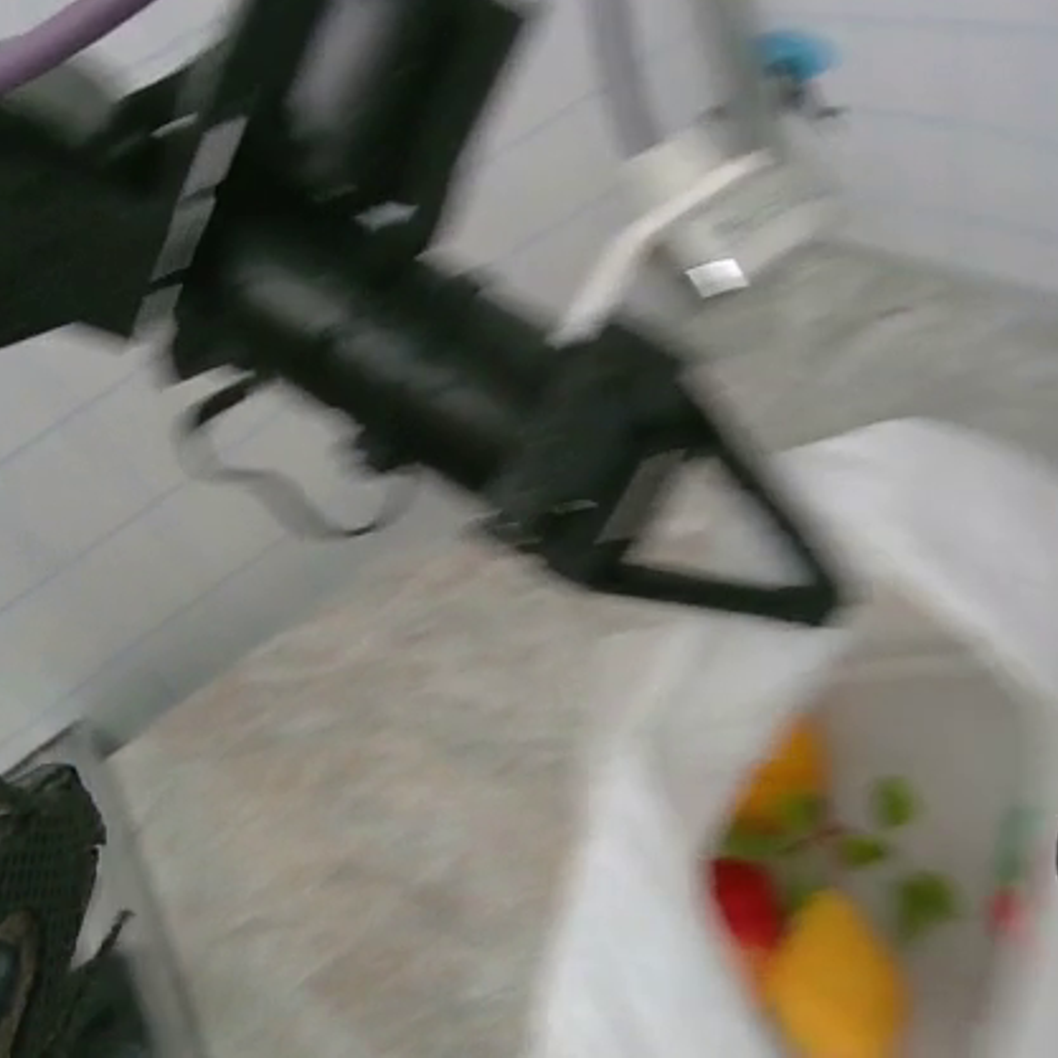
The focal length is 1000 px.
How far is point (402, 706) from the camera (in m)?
0.639
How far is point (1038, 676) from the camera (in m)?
0.246
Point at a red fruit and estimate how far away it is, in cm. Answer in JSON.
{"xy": [742, 886], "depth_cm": 44.7}
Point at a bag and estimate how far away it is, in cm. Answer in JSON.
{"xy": [1036, 625], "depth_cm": 25.3}
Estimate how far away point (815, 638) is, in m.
0.283
